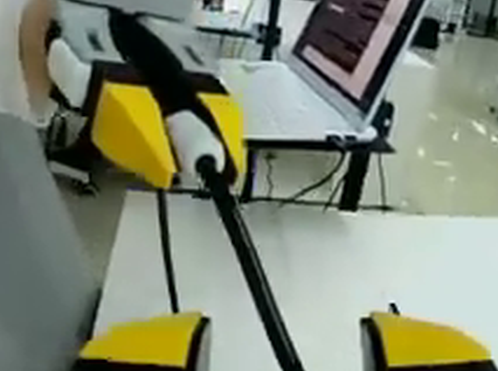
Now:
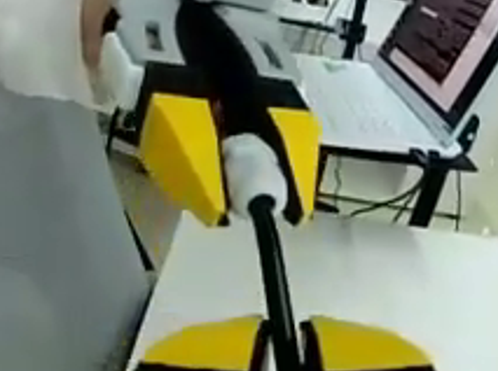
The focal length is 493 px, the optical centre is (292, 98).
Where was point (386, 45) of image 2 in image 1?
[299, 43]
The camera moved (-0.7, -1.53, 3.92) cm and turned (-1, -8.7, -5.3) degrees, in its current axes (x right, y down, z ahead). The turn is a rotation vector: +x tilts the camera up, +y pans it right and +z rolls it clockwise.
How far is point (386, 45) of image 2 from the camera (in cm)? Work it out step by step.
Match in image 1: (299, 43)
Lens distortion: small
Corrected for the turn = (299, 43) rotated by (1, 8.7, 5.3) degrees = (380, 38)
Shift in y = 38 - 45 = -7 px, too small to triangulate
Depth by eye ≈ 85.1 cm
